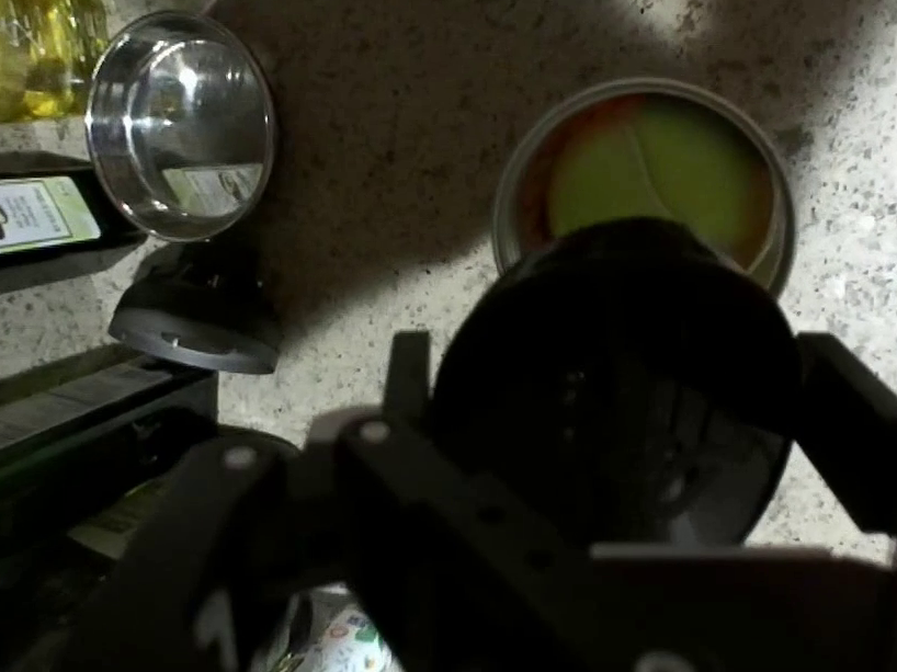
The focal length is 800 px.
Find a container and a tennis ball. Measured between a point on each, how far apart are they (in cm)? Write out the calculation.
Container: pixel (643, 88), depth ~ 20.2 cm
Tennis ball: pixel (666, 167), depth ~ 21.5 cm
Offset in the image plane ~ 2.0 cm
Depth offset = 21.5 - 20.2 = 1.3 cm
Straight-line distance = sqrt(offset in the image plane**2 + depth offset**2) = sqrt(2.0**2 + 1.3**2) = 2.4 cm
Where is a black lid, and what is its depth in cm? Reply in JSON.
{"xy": [612, 375], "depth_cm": 15.3}
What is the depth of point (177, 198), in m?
0.499
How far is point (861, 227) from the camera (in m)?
0.380
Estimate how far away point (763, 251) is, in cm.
20.3
